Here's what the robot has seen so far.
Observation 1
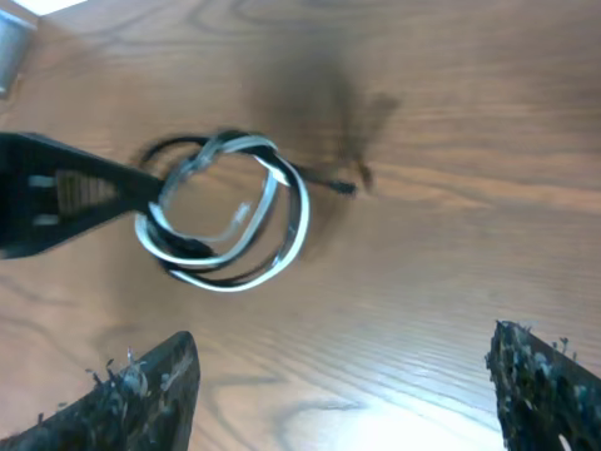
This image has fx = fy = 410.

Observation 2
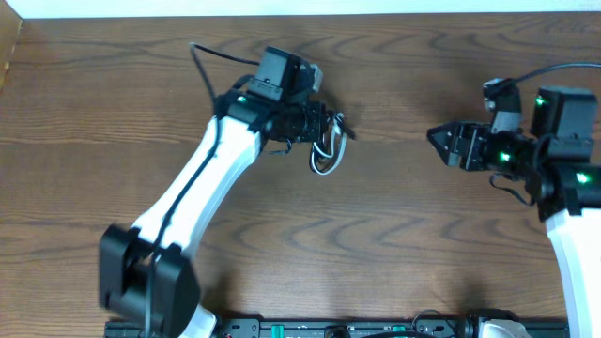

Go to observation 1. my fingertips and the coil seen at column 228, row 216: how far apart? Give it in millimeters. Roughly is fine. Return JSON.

{"answer_mm": 394}

